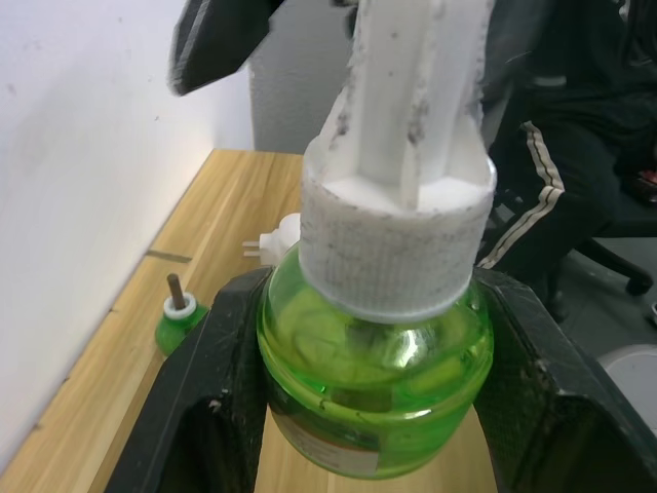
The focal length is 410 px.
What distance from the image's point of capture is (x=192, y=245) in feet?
1.318

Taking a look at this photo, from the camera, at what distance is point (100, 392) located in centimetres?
28.7

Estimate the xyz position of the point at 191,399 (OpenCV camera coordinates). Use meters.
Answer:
(-0.019, 0.022, 0.057)

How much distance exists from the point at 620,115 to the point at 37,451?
3.544 feet

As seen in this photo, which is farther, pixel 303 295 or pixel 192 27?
pixel 192 27

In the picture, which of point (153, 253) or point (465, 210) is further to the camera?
point (153, 253)

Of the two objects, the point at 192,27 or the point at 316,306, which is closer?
the point at 316,306

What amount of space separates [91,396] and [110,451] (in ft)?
0.150

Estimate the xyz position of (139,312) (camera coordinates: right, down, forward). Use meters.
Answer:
(-0.159, 0.056, 0.339)

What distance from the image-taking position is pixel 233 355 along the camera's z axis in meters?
0.062

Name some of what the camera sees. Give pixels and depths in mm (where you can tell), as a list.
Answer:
- white cap [395, 220]: 51 mm
- white mosquito repellent heater [276, 237]

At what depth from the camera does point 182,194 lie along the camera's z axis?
470mm

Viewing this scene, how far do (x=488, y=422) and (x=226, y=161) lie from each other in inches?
20.12

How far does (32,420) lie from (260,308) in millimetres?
287

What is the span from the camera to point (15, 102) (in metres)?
0.229

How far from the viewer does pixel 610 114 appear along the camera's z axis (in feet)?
2.789

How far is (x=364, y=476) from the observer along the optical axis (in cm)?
7.3

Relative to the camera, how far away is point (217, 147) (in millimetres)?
569
